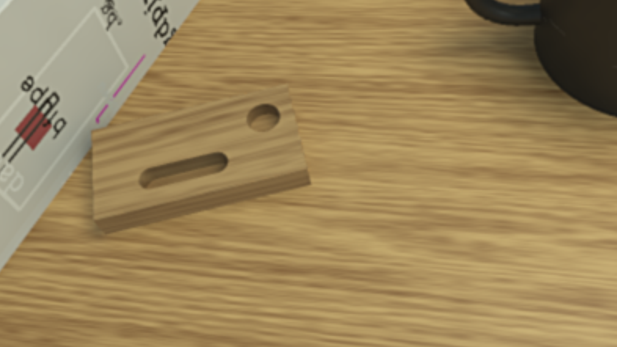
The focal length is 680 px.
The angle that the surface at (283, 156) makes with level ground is 0°.
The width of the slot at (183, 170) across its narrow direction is 1 cm.
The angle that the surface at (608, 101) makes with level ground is 89°.
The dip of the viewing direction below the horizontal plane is 60°.
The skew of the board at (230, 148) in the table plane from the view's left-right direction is 11°.
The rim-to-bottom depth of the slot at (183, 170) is 1 cm.
